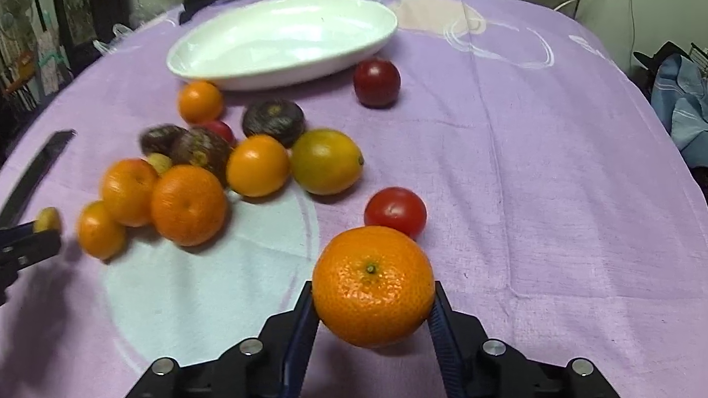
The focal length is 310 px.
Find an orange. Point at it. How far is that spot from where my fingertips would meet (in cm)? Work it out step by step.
Where the fingertips would meet: pixel (376, 296), depth ≈ 12.9 cm
Orange: pixel (373, 286), depth ≈ 9.4 cm
Forward = object depth − fingertip depth = 9.4 − 12.9 = -3.5 cm
Right of the fingertips ≈ -0.1 cm
Down from the fingertips ≈ -1.3 cm
Total distance = √(forward² + right² + down²) = √((-3.5)² + (-0.1)² + (-1.3)²) = 3.7 cm
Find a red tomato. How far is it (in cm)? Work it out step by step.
Position in the image: (398, 207)
Opposite edges: (368, 202), (426, 218)
Size in pixels = √((426 − 368)² + (218 − 202)²) = 60 px
Real size ≈ 2.9 cm
Depth = focal length × real size / size in pixels = 310 × 2.9 / 60 = 15.0 cm
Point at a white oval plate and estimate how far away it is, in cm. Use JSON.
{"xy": [293, 39], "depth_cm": 31.0}
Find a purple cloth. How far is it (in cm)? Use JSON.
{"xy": [570, 230], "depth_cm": 16.5}
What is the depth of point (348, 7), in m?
0.34
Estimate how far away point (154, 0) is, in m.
0.93
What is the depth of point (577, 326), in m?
0.13
